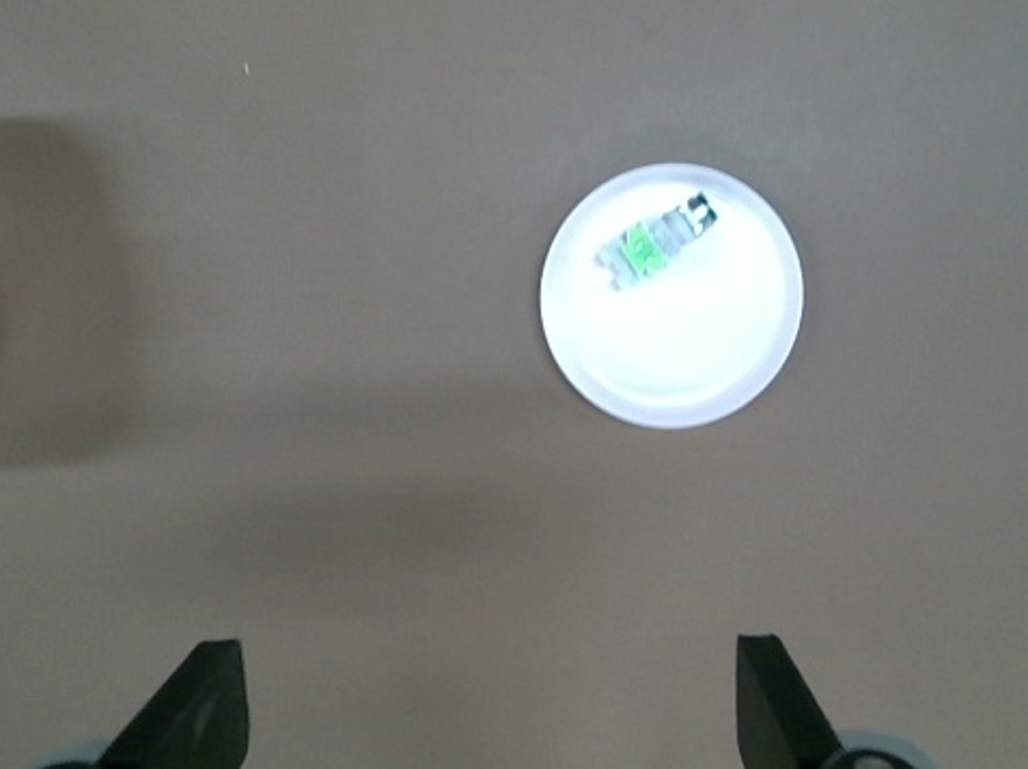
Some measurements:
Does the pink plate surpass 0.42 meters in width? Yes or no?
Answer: No
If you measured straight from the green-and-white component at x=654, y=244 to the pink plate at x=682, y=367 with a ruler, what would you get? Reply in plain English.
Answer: The distance is about 0.094 meters.
